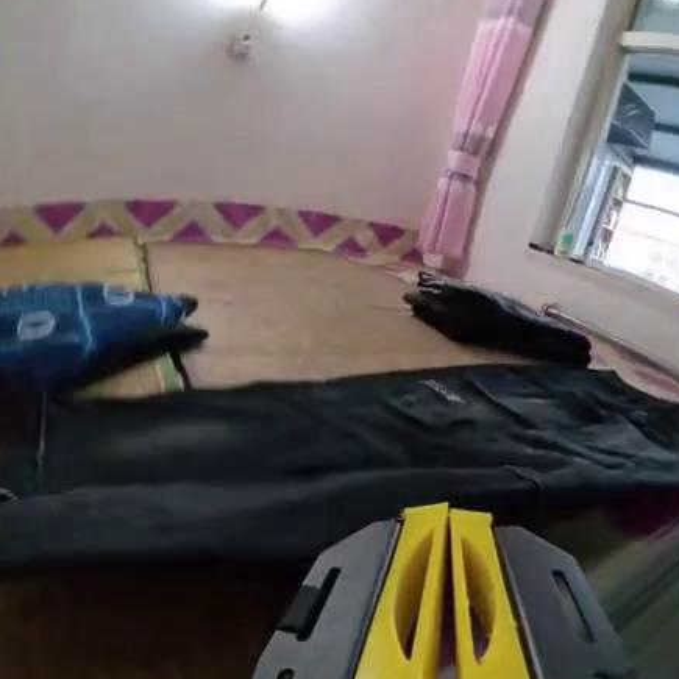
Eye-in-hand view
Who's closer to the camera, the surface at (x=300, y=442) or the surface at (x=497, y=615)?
the surface at (x=497, y=615)
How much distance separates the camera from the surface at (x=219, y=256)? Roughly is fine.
approximately 1.74 m
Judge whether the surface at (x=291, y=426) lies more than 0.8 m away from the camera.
no
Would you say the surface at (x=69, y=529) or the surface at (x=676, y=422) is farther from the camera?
the surface at (x=676, y=422)
